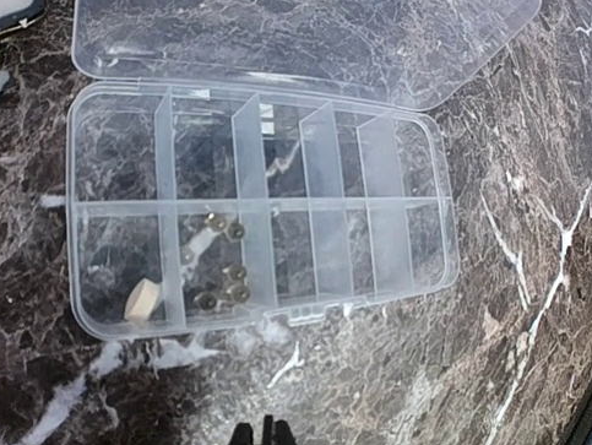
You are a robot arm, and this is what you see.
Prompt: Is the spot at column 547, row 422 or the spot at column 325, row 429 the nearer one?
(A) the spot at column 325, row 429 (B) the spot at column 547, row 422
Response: (A)

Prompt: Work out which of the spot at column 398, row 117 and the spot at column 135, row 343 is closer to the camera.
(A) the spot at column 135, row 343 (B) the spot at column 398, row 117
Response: (A)

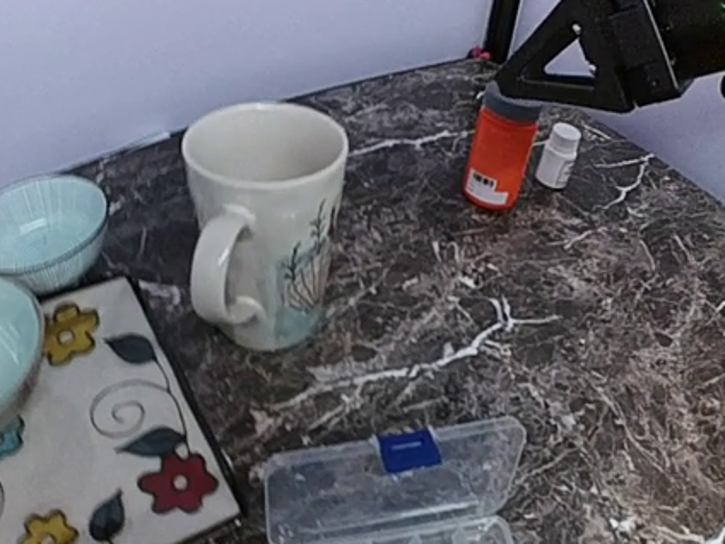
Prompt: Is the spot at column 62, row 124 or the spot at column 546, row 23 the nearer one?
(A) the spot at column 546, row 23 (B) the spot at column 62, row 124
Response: (A)

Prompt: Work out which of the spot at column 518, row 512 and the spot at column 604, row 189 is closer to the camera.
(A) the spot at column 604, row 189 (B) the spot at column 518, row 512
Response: (B)

